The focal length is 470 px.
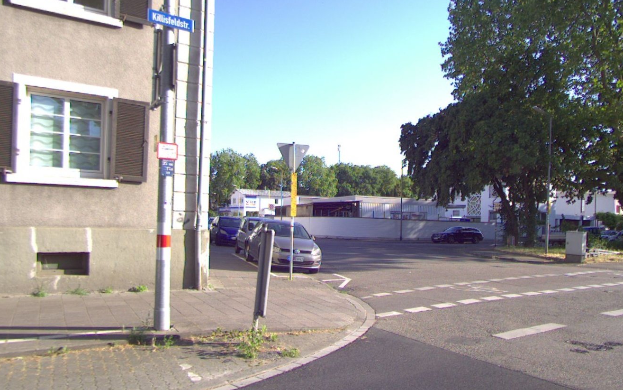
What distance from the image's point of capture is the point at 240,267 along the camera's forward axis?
1239 centimetres

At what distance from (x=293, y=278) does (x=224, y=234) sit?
13605 mm

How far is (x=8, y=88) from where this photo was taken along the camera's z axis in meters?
7.80

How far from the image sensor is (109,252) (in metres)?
8.48

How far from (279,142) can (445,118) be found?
17714mm

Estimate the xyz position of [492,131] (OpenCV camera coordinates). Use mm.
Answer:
(9011, -3021, 23127)

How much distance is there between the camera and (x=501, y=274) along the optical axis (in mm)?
12418

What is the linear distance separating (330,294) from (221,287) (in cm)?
215

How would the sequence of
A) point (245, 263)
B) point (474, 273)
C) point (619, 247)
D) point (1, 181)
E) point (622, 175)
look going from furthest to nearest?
point (622, 175)
point (619, 247)
point (245, 263)
point (474, 273)
point (1, 181)

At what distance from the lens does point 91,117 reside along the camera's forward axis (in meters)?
8.72

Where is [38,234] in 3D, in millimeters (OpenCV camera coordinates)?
(-4617, 649, 7954)

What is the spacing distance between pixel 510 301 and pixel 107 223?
754cm

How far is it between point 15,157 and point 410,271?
9.65 meters

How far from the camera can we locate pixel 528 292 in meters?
9.61

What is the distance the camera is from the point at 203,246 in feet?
30.6

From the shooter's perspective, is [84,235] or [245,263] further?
[245,263]

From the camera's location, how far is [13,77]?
786 centimetres

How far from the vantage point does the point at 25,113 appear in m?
8.19

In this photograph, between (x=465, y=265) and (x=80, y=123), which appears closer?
(x=80, y=123)

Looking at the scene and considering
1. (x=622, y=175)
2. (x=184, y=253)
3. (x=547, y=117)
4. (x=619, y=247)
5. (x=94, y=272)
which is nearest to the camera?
(x=94, y=272)

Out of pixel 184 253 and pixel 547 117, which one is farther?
pixel 547 117

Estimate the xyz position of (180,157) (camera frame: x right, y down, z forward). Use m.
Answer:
(-2.52, -0.68, 9.09)

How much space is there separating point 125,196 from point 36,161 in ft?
5.07
